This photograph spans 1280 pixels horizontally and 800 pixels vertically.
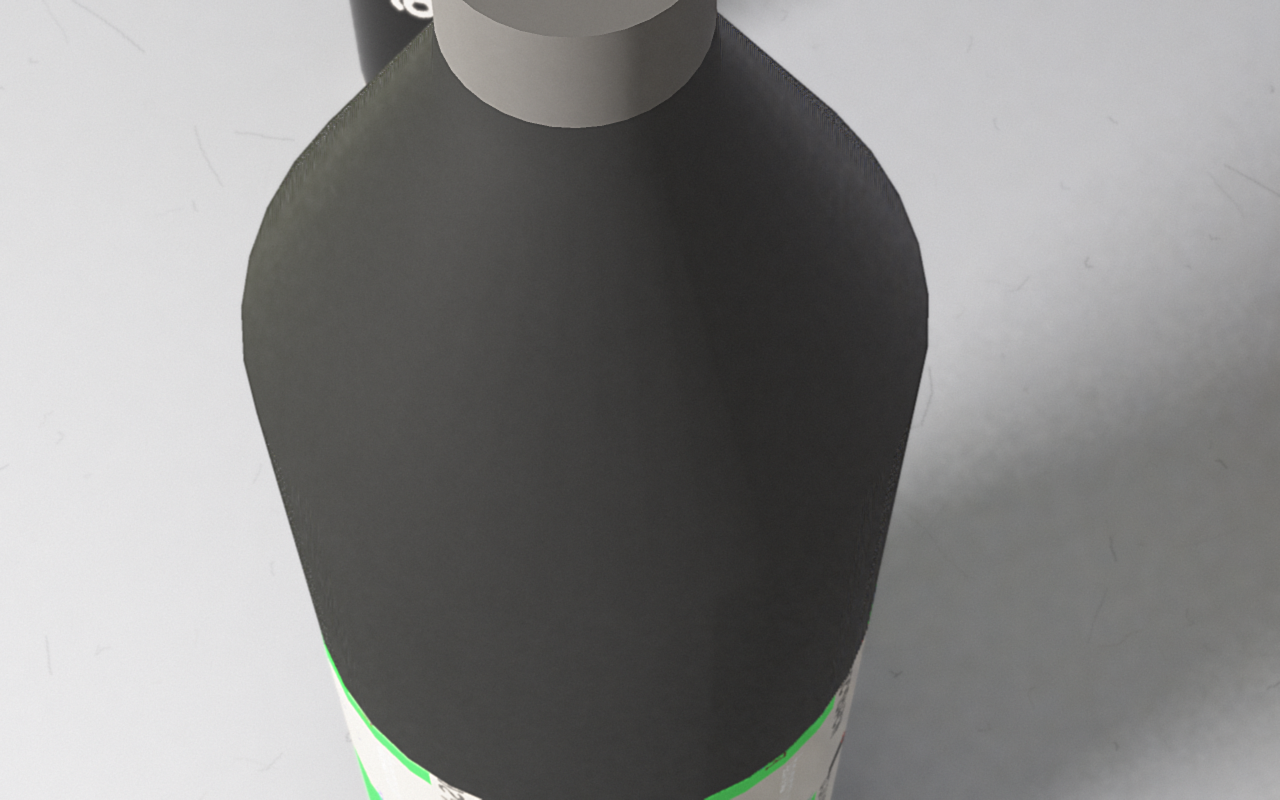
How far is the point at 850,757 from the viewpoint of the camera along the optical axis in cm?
53.7

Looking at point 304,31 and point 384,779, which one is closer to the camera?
point 384,779

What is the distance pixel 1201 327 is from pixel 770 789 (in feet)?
0.79

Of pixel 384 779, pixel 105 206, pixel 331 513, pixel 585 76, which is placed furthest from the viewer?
pixel 105 206

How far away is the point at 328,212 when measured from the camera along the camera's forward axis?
296 millimetres

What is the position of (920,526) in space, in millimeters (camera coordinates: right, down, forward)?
(63, 28, 562)

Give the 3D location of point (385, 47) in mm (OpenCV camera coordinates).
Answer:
(-58, -80, 568)

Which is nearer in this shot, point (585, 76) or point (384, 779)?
point (585, 76)

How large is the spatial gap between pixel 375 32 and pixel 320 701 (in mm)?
150

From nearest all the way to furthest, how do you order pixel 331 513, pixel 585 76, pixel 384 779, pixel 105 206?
pixel 585 76
pixel 331 513
pixel 384 779
pixel 105 206

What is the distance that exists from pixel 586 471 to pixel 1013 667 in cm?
27.7

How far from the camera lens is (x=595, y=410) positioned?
28.3 cm

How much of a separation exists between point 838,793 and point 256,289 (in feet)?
0.84

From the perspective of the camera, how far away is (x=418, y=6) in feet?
1.79

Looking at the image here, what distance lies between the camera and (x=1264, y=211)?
60.0cm

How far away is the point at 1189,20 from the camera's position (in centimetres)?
62.5

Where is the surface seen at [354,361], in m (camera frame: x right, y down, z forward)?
(-0.033, -0.004, 0.294)

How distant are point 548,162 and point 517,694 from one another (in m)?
0.09

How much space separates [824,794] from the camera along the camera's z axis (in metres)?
0.43

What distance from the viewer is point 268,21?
0.62 meters

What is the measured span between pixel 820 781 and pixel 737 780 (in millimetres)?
49

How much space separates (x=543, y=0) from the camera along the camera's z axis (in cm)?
24.6

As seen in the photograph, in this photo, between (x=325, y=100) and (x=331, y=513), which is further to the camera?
(x=325, y=100)
